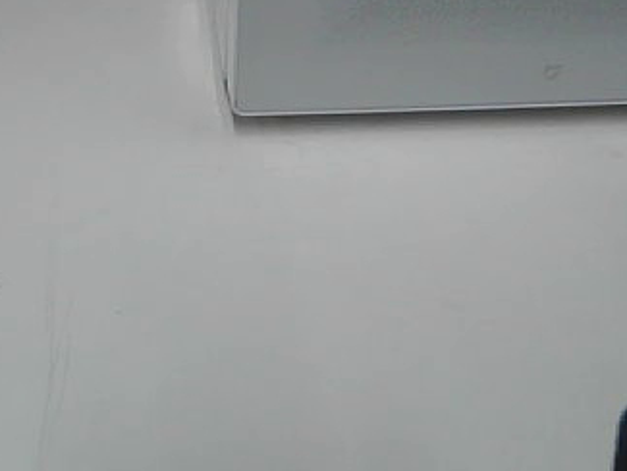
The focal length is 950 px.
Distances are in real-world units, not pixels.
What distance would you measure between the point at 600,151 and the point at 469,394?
0.611 ft

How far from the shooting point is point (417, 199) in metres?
0.51

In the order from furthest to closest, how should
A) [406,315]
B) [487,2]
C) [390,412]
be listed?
[487,2] > [406,315] > [390,412]

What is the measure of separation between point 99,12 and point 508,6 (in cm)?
25.9

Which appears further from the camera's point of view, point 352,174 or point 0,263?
point 352,174

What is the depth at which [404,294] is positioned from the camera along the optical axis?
0.46 meters

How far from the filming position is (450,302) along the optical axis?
0.46 metres

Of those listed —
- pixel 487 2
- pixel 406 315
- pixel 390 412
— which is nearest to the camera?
pixel 390 412

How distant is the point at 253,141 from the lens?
53.0 centimetres

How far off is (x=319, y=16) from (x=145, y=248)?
0.14 metres

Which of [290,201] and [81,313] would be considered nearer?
[81,313]

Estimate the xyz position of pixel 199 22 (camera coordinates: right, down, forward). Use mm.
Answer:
(-72, -135, 602)

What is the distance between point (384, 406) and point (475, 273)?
3.66 inches

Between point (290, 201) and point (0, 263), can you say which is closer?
point (0, 263)

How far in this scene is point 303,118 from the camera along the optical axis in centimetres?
54.5

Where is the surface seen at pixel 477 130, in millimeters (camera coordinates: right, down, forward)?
(92, -59, 549)

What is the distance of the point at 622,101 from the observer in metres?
0.56

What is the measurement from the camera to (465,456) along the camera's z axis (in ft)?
1.33

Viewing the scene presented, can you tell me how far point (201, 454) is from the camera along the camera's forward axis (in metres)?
0.40

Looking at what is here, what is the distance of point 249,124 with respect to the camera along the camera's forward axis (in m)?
0.54

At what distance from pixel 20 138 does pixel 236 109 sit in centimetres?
12.1

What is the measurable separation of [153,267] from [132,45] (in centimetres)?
18.2

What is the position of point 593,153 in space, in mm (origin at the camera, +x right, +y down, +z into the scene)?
(152, -45, 541)
